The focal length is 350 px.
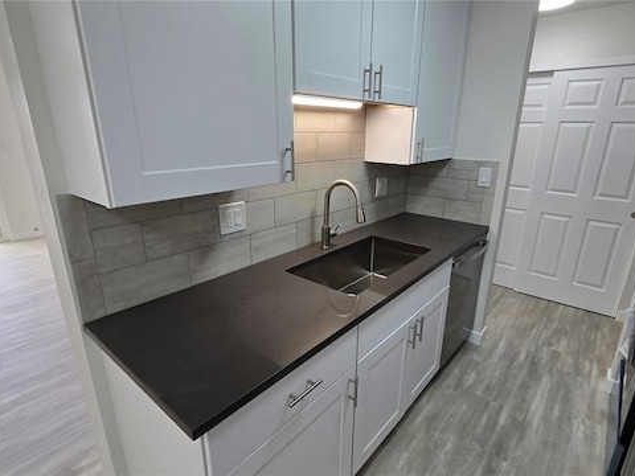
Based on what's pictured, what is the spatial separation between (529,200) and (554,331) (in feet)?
3.81

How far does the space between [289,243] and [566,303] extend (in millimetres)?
2820

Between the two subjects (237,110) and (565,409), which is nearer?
(237,110)

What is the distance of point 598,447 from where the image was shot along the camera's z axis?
168 centimetres

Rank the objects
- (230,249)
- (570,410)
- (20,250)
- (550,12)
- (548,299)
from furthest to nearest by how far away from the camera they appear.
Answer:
(20,250), (548,299), (550,12), (570,410), (230,249)

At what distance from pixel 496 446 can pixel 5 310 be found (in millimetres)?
3965

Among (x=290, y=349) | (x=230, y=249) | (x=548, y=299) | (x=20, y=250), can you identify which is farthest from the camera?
(x=20, y=250)

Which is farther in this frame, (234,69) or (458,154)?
(458,154)

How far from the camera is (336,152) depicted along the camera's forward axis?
1.89 m

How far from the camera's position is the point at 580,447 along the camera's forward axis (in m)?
1.68

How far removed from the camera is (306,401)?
106 cm

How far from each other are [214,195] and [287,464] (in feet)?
3.18

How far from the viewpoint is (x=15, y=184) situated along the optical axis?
515cm

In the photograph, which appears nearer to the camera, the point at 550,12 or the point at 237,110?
the point at 237,110

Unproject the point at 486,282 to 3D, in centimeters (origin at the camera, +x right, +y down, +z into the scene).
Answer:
(119, 31, 237)

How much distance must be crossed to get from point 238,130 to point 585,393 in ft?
8.12

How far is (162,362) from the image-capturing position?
960 mm

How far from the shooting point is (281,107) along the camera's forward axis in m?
1.15

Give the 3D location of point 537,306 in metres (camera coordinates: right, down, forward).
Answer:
(2.03, 0.63, 3.06)

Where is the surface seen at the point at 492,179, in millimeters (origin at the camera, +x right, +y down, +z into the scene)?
(1122, -375, 2139)

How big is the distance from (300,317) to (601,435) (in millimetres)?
1834

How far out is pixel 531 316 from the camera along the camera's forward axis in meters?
2.89

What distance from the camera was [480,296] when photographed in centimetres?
242
